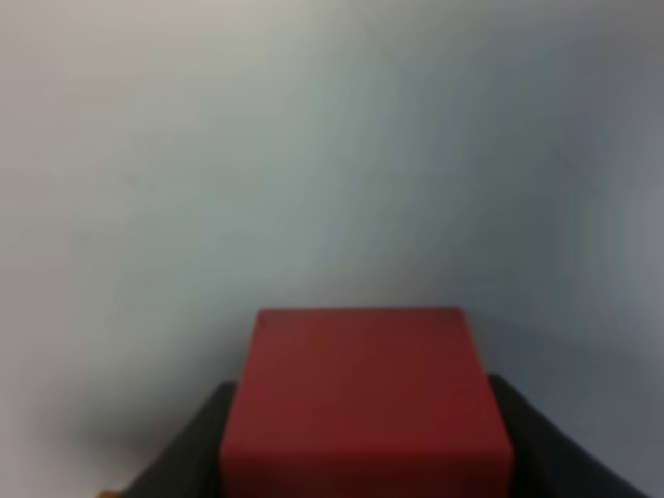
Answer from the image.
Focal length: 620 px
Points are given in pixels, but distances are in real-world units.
(1) What's the length of the vector from point [507, 104] to point [50, 94]?
Solution: 7.7 cm
(2) Point [498, 408] is how far from the camera?
Solution: 10.6 cm
(3) What distance is point [507, 104] from the camera at?
Solution: 10.7 cm
(4) For point [393, 460] and point [587, 220], which is farther from the camera?
Solution: point [587, 220]
(5) What's the length of the vector from point [553, 394] to point [393, 460]?
Solution: 5.2 cm
(6) From the camera, how far is point [50, 94]?
Solution: 10.5 cm
(7) Work out how far point [553, 394] is from the camera's viewpoint.
Solution: 12.9 cm
